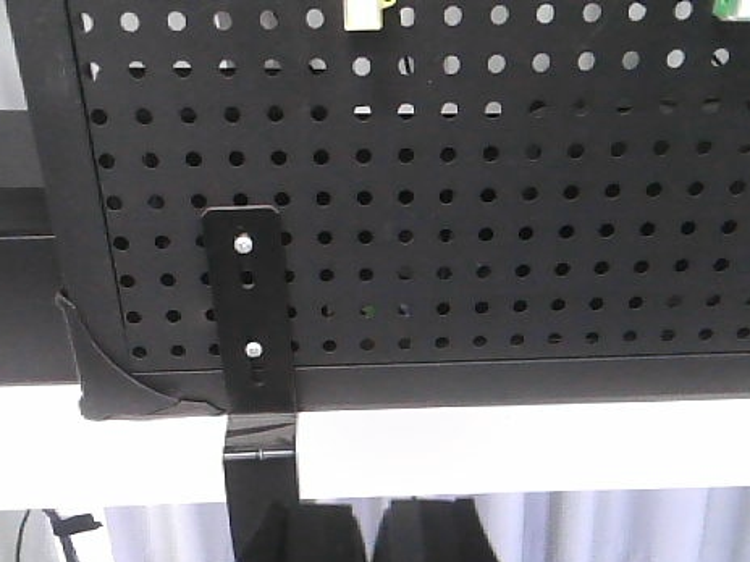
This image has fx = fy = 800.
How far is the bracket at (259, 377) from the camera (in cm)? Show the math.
Actual size ~ 3.0 cm
Edge pixels: (224, 381), (294, 375)
Size in pixels = sqrt((294 - 224)**2 + (381 - 375)**2) = 70 px
Depth = focal length * actual size / size in pixels = 800 * 3.0 / 70 = 34.3 cm
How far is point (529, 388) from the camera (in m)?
0.359
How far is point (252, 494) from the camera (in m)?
0.339
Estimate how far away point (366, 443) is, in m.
0.351
